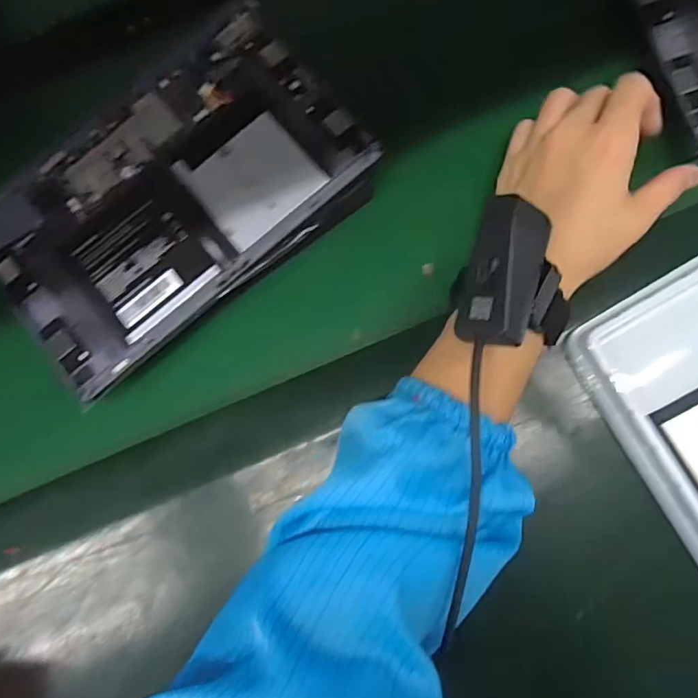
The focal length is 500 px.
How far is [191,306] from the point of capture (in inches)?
13.14

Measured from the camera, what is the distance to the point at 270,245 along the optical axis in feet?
1.098

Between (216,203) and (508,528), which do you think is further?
(216,203)

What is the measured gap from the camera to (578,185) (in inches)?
10.50

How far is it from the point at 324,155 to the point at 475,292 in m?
0.163

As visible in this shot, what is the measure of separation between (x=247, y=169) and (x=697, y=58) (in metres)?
0.298

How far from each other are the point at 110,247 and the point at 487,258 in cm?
25.4

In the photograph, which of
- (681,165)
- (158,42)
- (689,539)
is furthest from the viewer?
(158,42)

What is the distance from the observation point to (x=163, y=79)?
14.76 inches

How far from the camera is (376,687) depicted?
0.216m

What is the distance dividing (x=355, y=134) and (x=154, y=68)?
0.166 metres

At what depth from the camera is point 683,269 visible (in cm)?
28.6

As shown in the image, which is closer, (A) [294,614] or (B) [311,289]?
(A) [294,614]

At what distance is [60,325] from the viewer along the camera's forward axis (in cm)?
34.9

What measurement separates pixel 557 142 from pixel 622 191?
46 mm

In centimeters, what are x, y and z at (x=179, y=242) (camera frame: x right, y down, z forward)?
(-11.1, -7.0, 34.5)

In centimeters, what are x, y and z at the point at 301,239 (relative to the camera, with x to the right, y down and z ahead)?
(-3.0, -7.1, 33.4)

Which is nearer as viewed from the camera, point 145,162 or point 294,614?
point 294,614

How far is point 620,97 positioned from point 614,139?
32mm

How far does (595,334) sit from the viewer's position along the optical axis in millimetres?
289

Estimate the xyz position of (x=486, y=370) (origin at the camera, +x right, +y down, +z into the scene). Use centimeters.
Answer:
(7.4, 1.2, 26.0)

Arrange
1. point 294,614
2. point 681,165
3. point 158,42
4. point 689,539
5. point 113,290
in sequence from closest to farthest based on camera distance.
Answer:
point 294,614 → point 689,539 → point 681,165 → point 113,290 → point 158,42

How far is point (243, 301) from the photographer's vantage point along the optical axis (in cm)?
35.0
